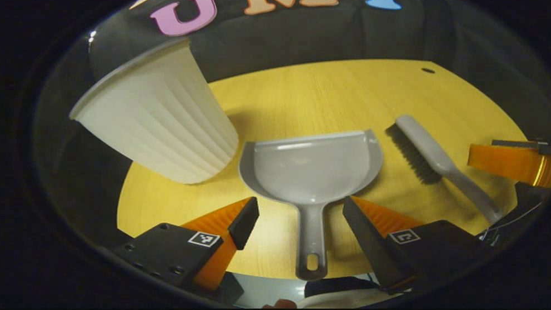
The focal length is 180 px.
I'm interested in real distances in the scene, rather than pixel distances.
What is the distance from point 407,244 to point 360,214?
5.2 centimetres

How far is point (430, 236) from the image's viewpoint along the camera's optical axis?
0.051m

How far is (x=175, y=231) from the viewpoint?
79 mm

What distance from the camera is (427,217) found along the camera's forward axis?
12.6 centimetres

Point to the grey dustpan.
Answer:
(312, 172)

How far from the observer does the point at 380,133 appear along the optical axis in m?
0.225

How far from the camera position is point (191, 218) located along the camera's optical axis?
0.210 metres

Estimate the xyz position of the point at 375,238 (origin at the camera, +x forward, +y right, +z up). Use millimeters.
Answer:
(73, 51, -52)

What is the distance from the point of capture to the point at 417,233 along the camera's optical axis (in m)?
0.059

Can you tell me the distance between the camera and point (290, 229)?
17.2cm

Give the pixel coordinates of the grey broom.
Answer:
(431, 158)

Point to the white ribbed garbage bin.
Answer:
[159, 116]

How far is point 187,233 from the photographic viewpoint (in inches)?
3.14

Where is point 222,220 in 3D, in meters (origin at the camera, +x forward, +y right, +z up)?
(0.108, -0.037, -0.050)

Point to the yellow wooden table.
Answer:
(331, 94)
